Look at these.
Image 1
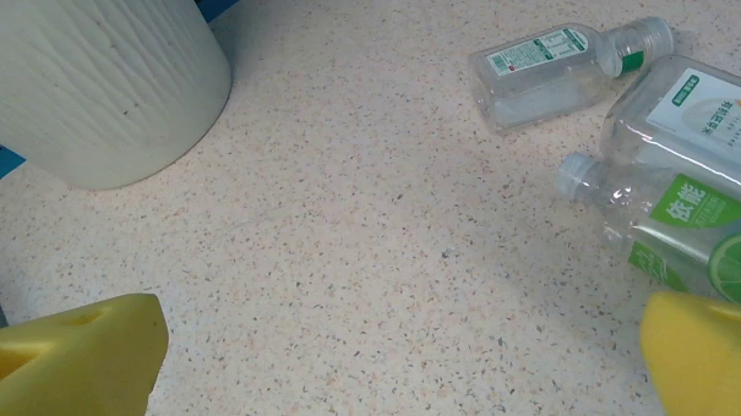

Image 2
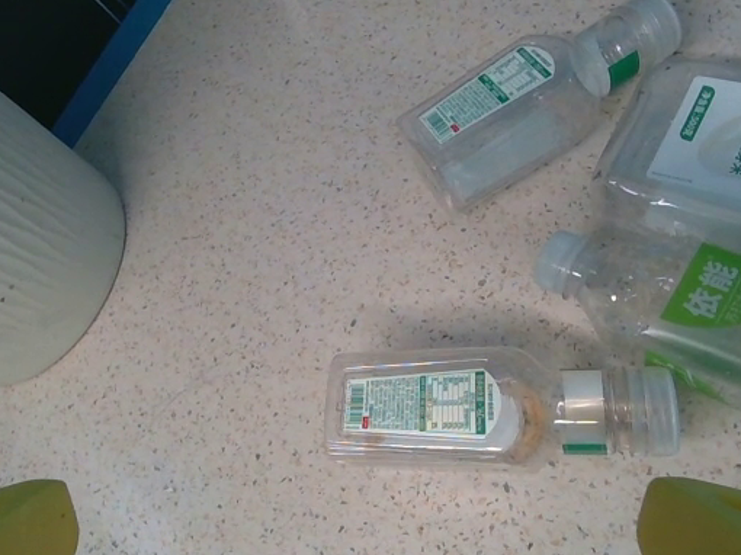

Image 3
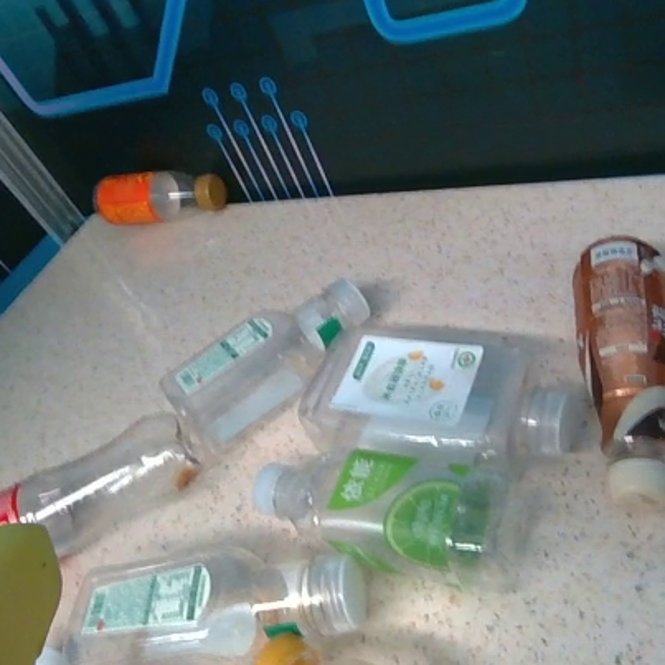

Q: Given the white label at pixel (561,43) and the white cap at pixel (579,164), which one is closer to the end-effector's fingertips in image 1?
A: white cap
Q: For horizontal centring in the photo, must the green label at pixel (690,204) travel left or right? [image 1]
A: left
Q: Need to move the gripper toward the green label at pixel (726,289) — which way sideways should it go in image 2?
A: right
